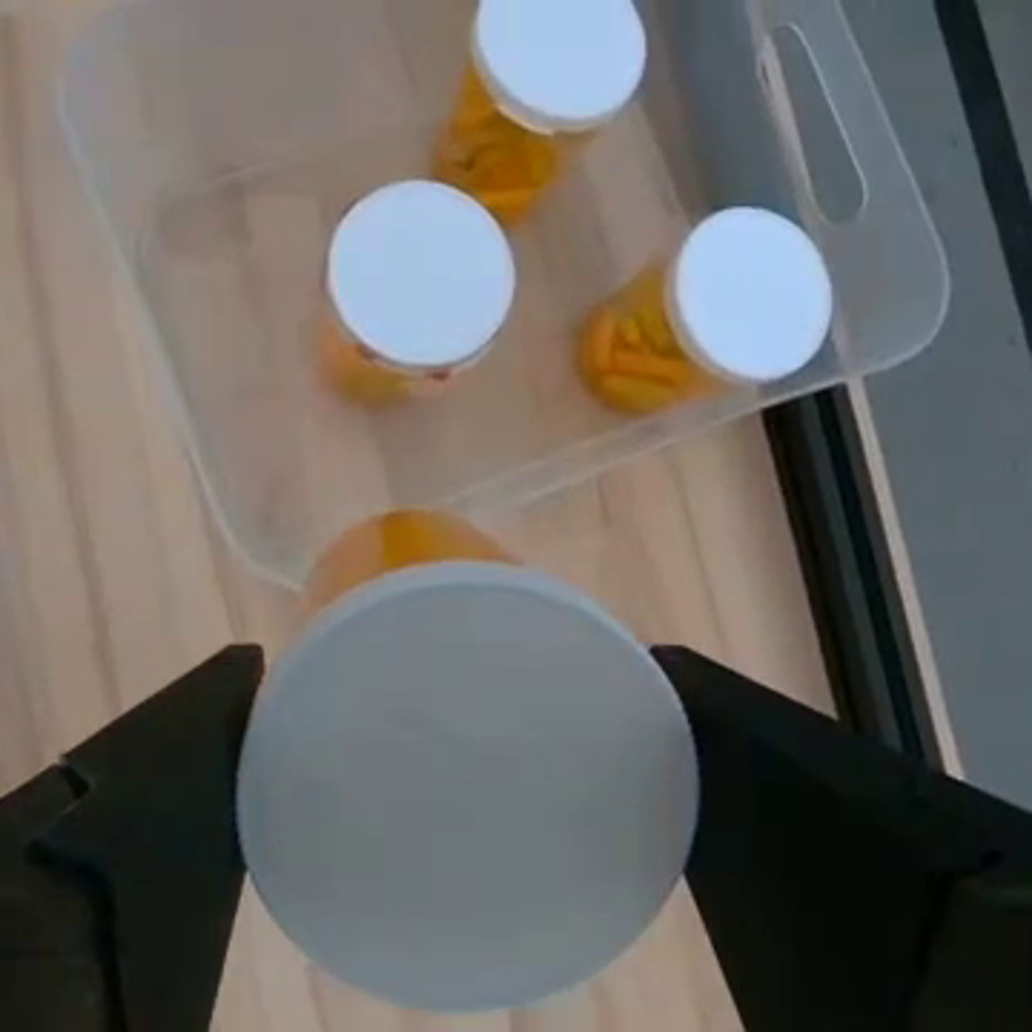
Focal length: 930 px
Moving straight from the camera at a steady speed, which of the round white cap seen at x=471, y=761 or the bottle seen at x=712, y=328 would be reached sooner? the round white cap
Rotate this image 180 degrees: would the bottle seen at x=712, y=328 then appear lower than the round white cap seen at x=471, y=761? yes
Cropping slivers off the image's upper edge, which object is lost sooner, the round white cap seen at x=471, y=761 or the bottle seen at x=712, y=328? the bottle
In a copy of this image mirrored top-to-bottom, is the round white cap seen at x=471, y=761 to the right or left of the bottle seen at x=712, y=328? left
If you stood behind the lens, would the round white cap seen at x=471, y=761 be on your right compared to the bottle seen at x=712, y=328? no
